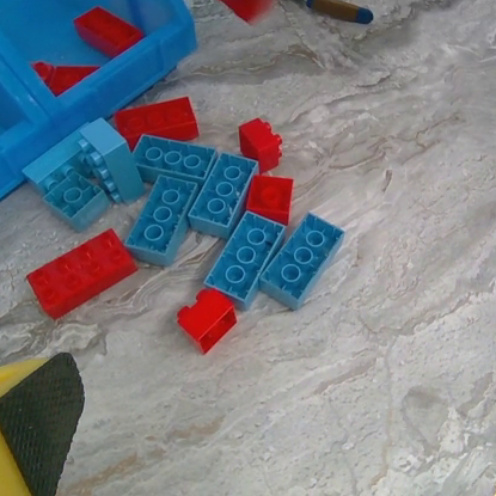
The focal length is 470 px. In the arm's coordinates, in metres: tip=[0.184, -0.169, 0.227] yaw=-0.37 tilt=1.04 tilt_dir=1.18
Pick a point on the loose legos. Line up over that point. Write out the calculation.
Loose legos: pixel (244, 261)
Where the gripper would land: (294, 477)
Offset right in the image ~ -0.037 m
Offset up in the image ~ 0.131 m
Image right, in the arm's axes = (cos(yaw), sin(yaw)) = (cos(-0.37), sin(-0.37)) = (0.932, -0.362)
Image up, in the arm's axes = (-sin(yaw), cos(yaw)) = (0.362, 0.932)
Move = offset right * image right + offset up * image up = -0.037 * (0.932, -0.362) + 0.131 * (0.362, 0.932) = (0.013, 0.135) m
Goal = tip + move = (0.184, -0.169) + (0.013, 0.135) = (0.197, -0.034) m
Length of the move = sqrt(0.013**2 + 0.135**2) = 0.136 m
Lined up before moving (within 0.02 m)? 0.136 >= 0.02, so no
